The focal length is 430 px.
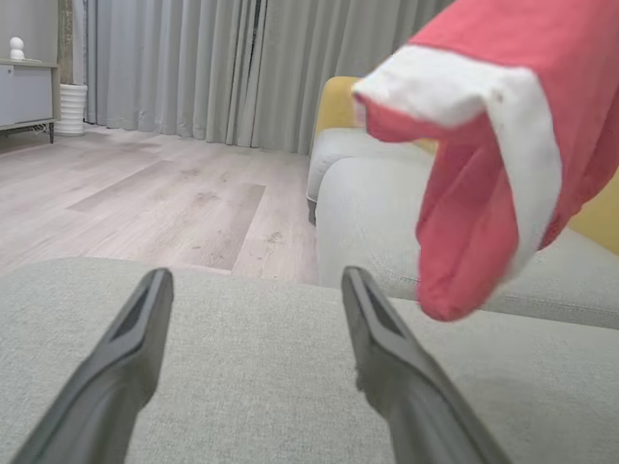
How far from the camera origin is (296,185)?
254.7cm

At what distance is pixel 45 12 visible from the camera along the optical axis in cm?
279.2

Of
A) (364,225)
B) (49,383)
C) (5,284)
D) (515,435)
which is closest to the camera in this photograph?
(49,383)

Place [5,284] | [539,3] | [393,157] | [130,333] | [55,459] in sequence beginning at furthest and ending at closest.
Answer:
[393,157]
[5,284]
[539,3]
[130,333]
[55,459]

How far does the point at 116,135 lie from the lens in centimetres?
321.3

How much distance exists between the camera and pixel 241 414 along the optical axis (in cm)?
25.9

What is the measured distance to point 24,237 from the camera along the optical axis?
1.27 metres

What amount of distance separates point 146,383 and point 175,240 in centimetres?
145.7

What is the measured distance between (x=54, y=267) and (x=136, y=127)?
3.57 m

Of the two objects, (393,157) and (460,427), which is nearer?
(460,427)

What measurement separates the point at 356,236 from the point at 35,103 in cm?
240.8

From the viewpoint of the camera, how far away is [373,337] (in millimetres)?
83

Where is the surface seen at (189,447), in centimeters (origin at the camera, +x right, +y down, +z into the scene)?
(-6.7, 12.3, 23.0)

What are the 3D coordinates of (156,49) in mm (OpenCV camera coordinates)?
(-1266, -1520, 3446)

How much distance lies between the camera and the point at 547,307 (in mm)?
658

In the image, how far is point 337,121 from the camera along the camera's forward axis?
2.85 m

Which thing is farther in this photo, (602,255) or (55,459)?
(602,255)

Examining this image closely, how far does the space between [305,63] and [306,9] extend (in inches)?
15.87

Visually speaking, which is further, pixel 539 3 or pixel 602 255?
pixel 602 255

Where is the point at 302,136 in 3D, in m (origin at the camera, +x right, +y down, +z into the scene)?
(-0.062, -0.813, 3.699)

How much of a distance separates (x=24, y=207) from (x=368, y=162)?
1294 mm

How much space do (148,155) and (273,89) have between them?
1.34m

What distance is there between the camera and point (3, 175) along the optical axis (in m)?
1.80
